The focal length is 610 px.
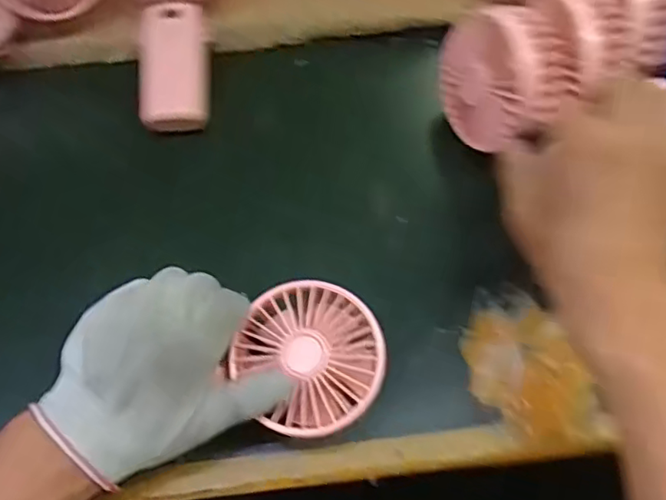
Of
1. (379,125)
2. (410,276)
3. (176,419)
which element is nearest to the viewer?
(176,419)

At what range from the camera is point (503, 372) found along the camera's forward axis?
0.378 m

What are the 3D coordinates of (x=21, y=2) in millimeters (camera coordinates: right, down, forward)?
(-224, -176, 455)

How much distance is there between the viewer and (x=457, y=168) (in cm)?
45.0

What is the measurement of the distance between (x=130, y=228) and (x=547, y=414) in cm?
37.0

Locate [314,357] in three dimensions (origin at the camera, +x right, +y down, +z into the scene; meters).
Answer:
(-0.011, 0.060, 0.336)

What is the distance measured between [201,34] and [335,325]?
0.254 metres

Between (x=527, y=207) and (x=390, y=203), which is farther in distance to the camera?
(x=390, y=203)

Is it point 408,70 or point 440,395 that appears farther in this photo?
point 408,70

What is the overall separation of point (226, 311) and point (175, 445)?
0.078m

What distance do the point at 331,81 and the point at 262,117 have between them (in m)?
0.065

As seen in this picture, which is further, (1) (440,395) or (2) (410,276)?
(2) (410,276)

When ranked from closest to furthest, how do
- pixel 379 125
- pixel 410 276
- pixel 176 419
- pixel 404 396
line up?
1. pixel 176 419
2. pixel 404 396
3. pixel 410 276
4. pixel 379 125

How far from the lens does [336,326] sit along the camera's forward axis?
0.342 m

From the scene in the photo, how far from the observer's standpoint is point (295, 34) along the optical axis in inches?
19.68

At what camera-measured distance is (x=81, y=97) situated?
0.481 m

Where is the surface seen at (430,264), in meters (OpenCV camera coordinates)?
(0.066, 0.011, 0.421)

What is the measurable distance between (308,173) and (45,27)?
0.744 ft

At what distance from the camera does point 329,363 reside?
0.336 metres

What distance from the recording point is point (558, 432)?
1.175 ft

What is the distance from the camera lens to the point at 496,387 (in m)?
0.373

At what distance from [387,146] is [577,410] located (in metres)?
0.225

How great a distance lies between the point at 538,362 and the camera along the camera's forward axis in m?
0.378
